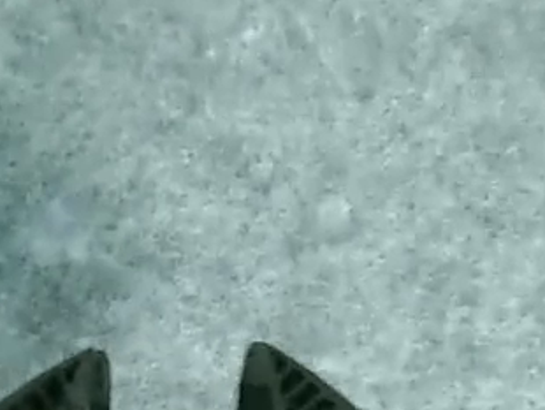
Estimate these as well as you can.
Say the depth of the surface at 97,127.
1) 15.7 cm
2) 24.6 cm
1
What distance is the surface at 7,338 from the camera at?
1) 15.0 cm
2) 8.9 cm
1
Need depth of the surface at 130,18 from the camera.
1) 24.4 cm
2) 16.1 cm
2
